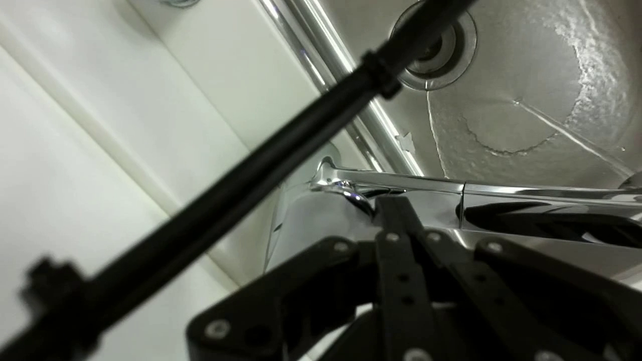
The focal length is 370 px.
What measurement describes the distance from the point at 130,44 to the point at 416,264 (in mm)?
294

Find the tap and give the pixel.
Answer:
(321, 215)

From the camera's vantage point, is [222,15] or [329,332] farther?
[222,15]

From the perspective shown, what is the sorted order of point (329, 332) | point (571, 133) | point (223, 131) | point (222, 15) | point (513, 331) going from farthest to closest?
point (571, 133) > point (223, 131) > point (222, 15) > point (329, 332) > point (513, 331)

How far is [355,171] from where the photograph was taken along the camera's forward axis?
1.069ft

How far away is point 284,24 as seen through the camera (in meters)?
0.348

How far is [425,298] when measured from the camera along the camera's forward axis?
90 millimetres

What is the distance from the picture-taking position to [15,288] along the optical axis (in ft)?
0.513

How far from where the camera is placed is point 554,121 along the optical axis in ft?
1.721

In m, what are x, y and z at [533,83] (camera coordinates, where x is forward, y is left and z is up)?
(0.503, -0.286, 0.135)

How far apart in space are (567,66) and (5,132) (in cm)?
58.7

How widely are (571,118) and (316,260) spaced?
553mm

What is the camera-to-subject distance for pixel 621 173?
554 millimetres

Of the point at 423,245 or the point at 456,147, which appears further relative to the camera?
the point at 456,147

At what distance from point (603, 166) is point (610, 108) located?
0.294 ft

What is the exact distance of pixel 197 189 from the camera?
28.0 centimetres

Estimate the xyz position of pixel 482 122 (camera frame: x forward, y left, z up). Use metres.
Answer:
(0.527, -0.227, 0.085)

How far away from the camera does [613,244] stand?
259 mm
